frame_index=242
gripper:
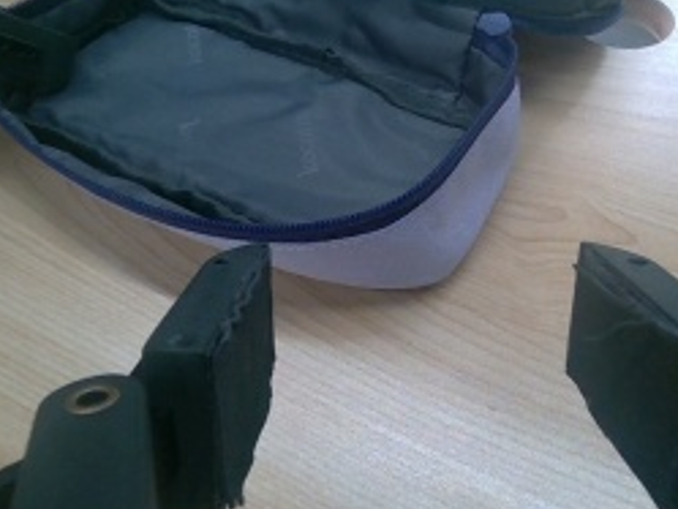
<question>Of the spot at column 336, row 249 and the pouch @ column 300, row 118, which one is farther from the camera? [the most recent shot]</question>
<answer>The pouch @ column 300, row 118, by depth.</answer>
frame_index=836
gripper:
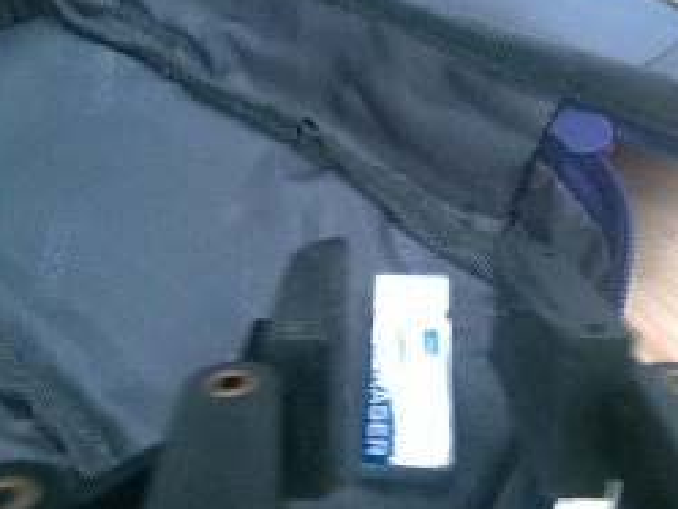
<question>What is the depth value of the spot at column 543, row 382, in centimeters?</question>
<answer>7.5 cm.</answer>
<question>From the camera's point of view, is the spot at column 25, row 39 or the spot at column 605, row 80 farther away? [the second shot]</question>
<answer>I'd go with the spot at column 25, row 39.</answer>
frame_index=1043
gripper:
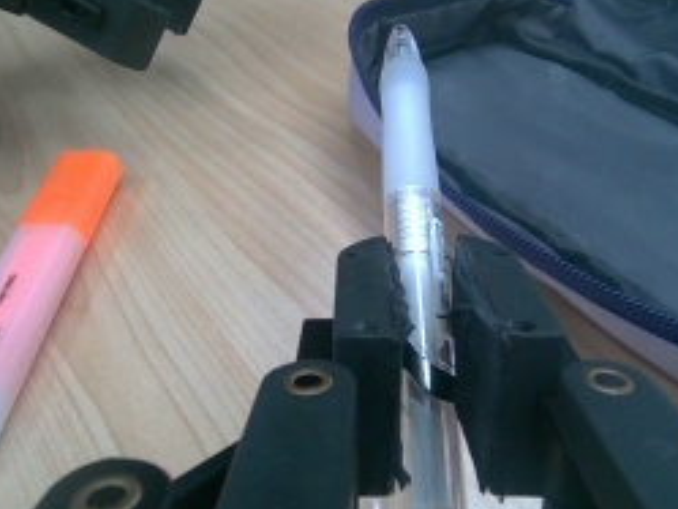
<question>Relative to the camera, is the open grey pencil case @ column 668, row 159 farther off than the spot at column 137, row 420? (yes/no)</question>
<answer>yes</answer>
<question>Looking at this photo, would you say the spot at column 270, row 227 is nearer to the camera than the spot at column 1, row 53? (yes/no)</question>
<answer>yes</answer>
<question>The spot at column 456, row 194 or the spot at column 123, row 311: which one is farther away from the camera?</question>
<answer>The spot at column 123, row 311 is further away.</answer>
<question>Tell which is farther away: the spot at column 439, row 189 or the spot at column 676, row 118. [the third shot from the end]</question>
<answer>The spot at column 676, row 118 sits farther back.</answer>
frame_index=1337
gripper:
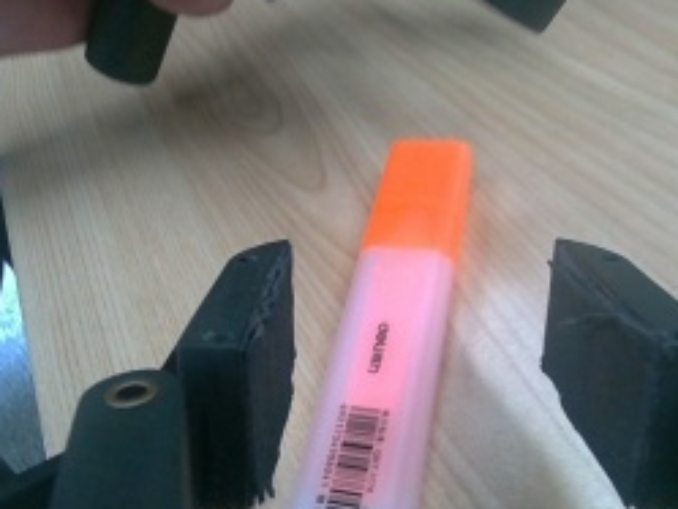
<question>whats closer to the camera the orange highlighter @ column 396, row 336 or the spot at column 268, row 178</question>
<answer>I'd say the orange highlighter @ column 396, row 336.</answer>
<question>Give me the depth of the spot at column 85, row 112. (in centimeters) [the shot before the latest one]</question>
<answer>28.0 cm or so.</answer>
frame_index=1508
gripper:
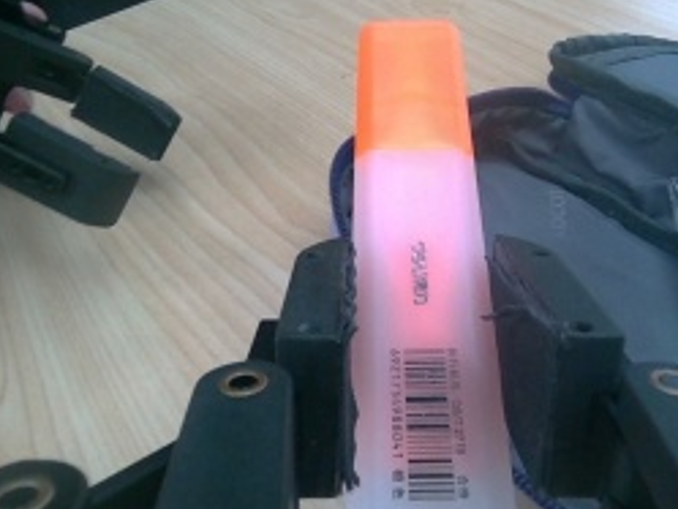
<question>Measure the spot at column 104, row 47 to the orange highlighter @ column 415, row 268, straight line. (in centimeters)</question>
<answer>Just about 34.7 cm.</answer>
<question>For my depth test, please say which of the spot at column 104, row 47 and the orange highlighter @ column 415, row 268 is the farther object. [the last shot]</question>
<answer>I'd go with the spot at column 104, row 47.</answer>
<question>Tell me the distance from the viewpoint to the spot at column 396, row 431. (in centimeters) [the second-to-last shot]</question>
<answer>11.9 cm or so.</answer>
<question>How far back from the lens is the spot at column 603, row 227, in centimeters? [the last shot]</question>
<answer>I'd estimate 21.6 cm.</answer>
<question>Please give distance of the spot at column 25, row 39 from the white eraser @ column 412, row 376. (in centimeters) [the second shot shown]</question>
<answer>approx 16.4 cm</answer>
